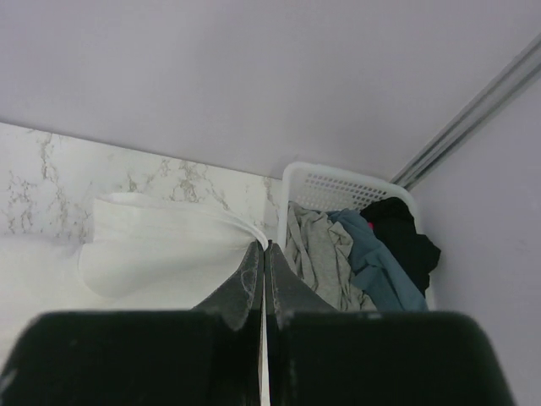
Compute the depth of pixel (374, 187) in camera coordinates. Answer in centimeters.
approximately 63.5 centimeters
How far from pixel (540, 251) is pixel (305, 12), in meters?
approximately 0.396 meters
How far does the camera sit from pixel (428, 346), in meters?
approximately 0.032 meters
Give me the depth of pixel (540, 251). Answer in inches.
approximately 14.9 inches
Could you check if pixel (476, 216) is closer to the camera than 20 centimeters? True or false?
false
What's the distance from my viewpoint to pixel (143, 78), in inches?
approximately 19.9 inches
